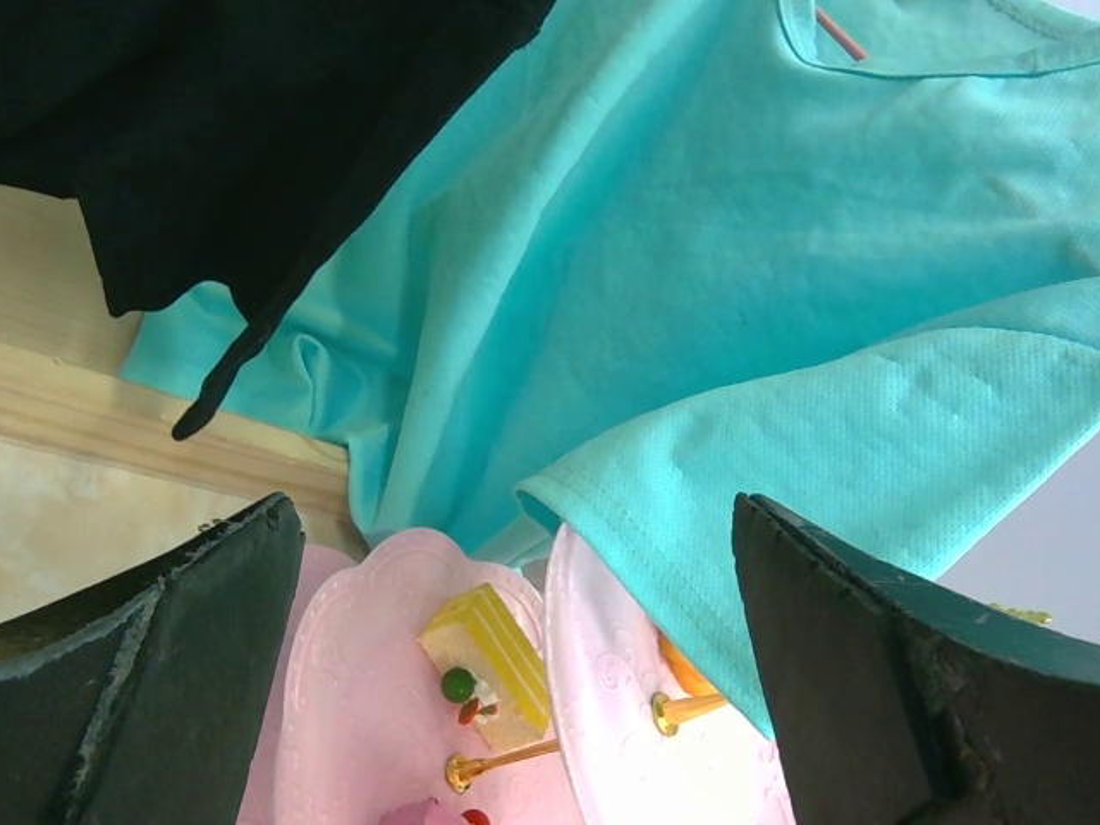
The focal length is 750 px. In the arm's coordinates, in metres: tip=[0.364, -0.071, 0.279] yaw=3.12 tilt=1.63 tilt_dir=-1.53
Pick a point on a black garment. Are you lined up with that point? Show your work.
Black garment: pixel (226, 119)
Going straight down, the gripper lands at: (40, 815)
Gap right in the image ≈ -0.081 m (measured in the arm's xy plane; from this camera angle, the point appears right of the landing spot)
Gap up in the image ≈ 0.169 m
Image right, in the arm's axes = (cos(yaw), sin(yaw)) = (cos(3.12), sin(3.12)) = (-1.000, 0.022)
Image up, in the arm's axes = (-sin(yaw), cos(yaw)) = (-0.022, -1.000)
Move = gap right · image right + gap up · image up = -0.081 · (-1.000, 0.022) + 0.169 · (-0.022, -1.000) = (0.077, -0.171) m
New position = tip + move = (0.364, -0.071) + (0.077, -0.171) = (0.441, -0.242) m
Distance to move = √(0.077² + (-0.171)²) = 0.188 m
Lined up (within 0.02 m)? 0.188 ≥ 0.02, so no
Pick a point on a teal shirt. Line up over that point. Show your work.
Teal shirt: pixel (746, 265)
Going straight down, the gripper lands at: (40, 815)
Gap right in the image ≈ 0.097 m
Gap up in the image ≈ 0.155 m
Image right, in the arm's axes = (cos(yaw), sin(yaw)) = (cos(3.12), sin(3.12)) = (-1.000, 0.022)
Image up, in the arm's axes = (-sin(yaw), cos(yaw)) = (-0.022, -1.000)
Move = gap right · image right + gap up · image up = 0.097 · (-1.000, 0.022) + 0.155 · (-0.022, -1.000) = (-0.100, -0.153) m
New position = tip + move = (0.364, -0.071) + (-0.100, -0.153) = (0.264, -0.224) m
Distance to move = √((-0.100)² + (-0.153)²) = 0.183 m
Lined up before the move (within 0.02 m)? 0.183 ≥ 0.02, so no
